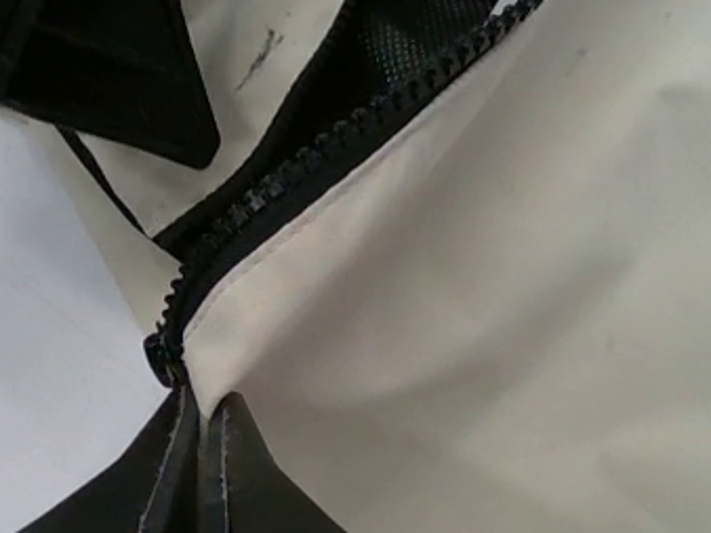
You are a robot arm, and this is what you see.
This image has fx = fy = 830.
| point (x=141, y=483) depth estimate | 9 cm |
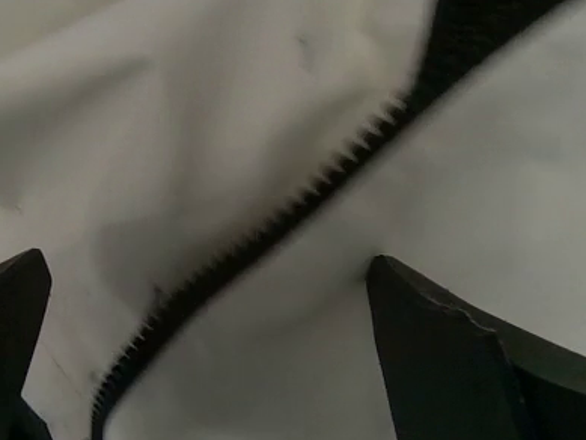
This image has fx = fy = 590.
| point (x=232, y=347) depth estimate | 16 cm |
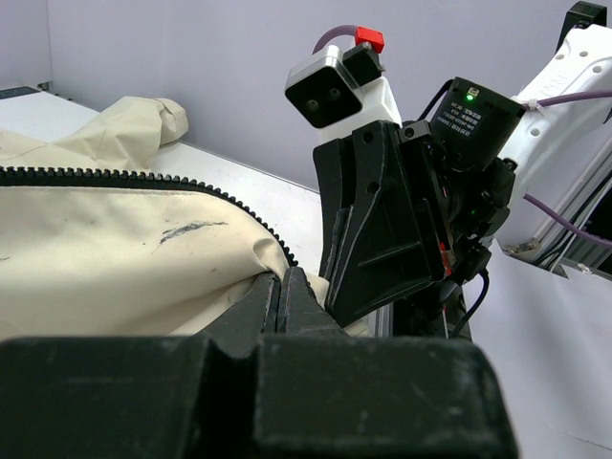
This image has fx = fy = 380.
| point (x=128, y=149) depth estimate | 51 cm |
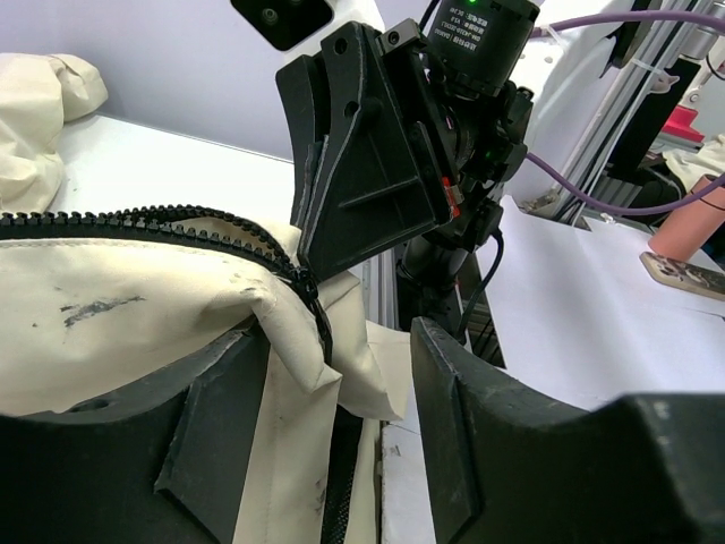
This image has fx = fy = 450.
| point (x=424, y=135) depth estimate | 21 cm |
